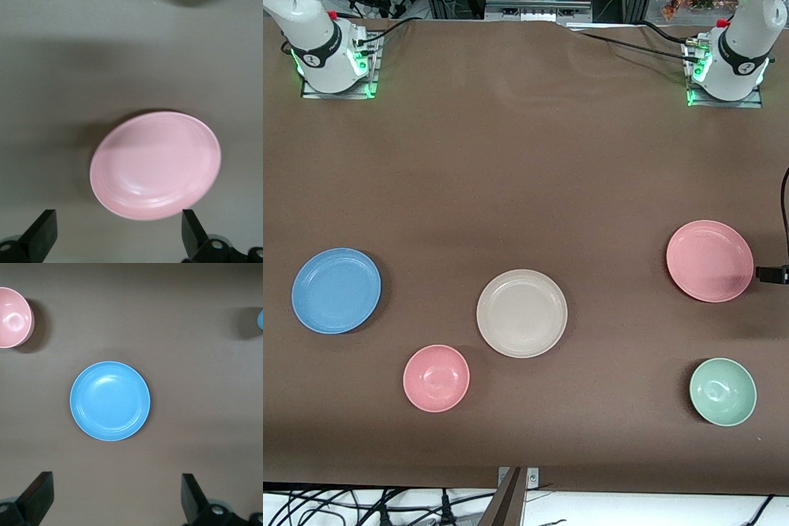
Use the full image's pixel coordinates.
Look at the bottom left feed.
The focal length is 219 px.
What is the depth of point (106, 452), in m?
0.575
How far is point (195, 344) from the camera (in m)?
0.539
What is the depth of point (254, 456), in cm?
56.2
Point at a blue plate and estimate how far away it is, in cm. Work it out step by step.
Location: (110, 401)
Edge pixels: (70, 401), (150, 401)
Size in the image = 150 - 70 = 80 px
Real size ≈ 20.1 cm
Distance = focal length × real size / size in the image = 219 × 20.1 / 80 = 55.0 cm
